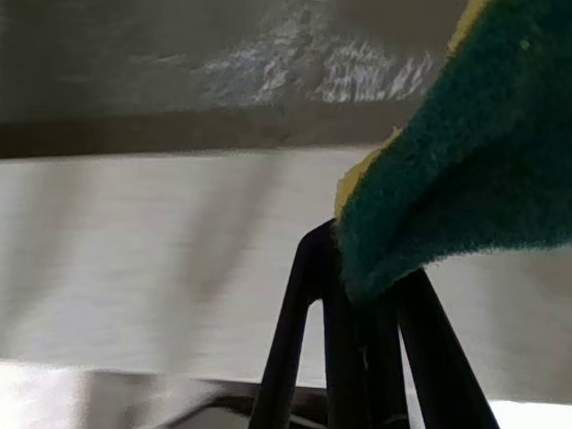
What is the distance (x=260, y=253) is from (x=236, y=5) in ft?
0.982

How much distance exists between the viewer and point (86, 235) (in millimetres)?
324

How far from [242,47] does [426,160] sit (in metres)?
0.449

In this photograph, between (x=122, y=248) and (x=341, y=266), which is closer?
(x=341, y=266)

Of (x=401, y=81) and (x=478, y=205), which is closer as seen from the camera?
(x=478, y=205)

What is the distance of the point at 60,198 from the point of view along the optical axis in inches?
13.02

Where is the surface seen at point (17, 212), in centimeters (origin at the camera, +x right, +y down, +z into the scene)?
(-13.6, 0.0, 34.0)

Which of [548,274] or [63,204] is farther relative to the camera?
[63,204]

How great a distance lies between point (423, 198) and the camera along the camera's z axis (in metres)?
0.102

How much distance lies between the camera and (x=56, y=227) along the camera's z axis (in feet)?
1.086

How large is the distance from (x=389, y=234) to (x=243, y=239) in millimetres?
197

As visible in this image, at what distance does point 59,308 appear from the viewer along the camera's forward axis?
0.328 metres

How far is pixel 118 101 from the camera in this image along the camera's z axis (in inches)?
22.19

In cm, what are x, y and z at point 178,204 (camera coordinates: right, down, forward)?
(-4.9, -0.4, 30.7)

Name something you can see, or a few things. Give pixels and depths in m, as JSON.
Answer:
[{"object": "sponge", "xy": [536, 129], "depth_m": 0.104}, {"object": "steel sink", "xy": [144, 37], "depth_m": 0.558}]

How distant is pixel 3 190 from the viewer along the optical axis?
343mm

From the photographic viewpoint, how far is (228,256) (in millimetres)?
297

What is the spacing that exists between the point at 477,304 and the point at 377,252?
0.170 m
